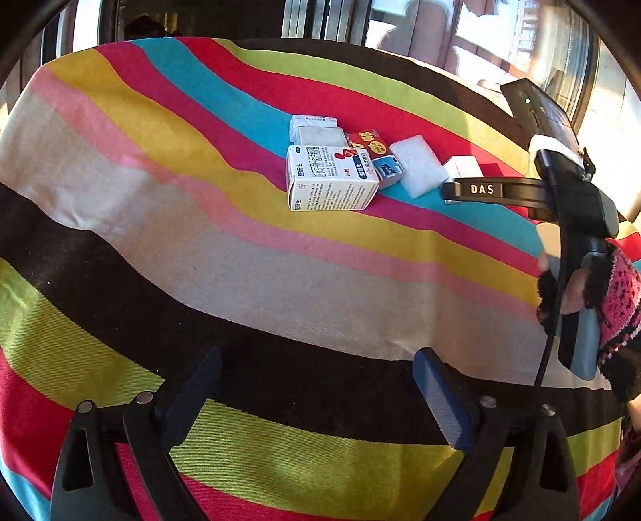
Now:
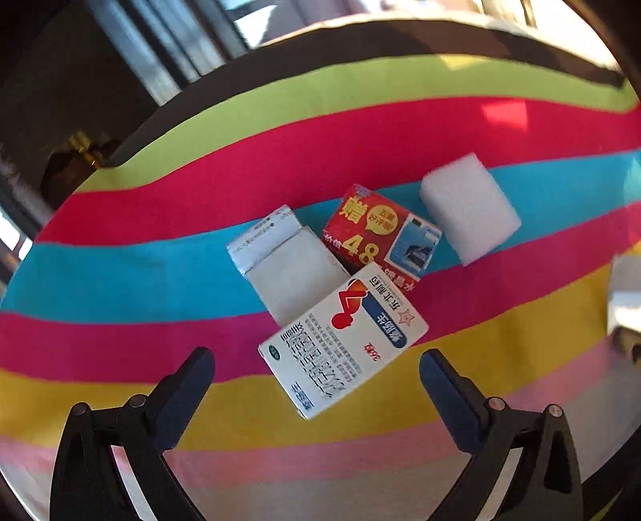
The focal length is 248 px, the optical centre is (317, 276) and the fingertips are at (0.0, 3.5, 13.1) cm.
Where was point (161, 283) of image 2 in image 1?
[238, 109]
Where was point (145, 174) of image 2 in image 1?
[260, 64]
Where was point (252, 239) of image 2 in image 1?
[310, 119]
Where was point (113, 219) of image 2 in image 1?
[229, 68]
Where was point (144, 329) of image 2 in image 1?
[215, 118]
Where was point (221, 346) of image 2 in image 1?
[252, 156]
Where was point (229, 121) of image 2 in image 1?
[328, 71]
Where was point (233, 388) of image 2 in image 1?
[246, 173]
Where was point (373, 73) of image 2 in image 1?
[421, 99]
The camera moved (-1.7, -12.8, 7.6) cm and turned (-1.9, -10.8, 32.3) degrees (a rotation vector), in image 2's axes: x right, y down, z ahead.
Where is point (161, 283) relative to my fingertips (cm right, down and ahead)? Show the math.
Same point in image 1: (238, 109)
Lens distortion: too large to triangulate
Depth: about 15.6 cm
Right of the camera: about -11.4 cm
Down from the camera: about 0.5 cm
Offset = (right, down, depth) - fingertips = (-11.4, 0.5, 15.6) - (0.0, 3.5, 13.1) = (-11.4, -3.0, 2.5) cm
Between the fingers? no
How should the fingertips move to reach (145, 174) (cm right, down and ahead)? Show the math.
Same point in image 1: (260, 64)
Lens distortion: too large to triangulate
Depth: about 17.5 cm
Right of the camera: about -16.0 cm
Down from the camera: about -9.4 cm
Offset = (right, down, depth) - fingertips = (-16.0, -9.4, 17.5) - (0.0, 3.5, 13.1) = (-16.0, -12.9, 4.4) cm
Between the fingers? no
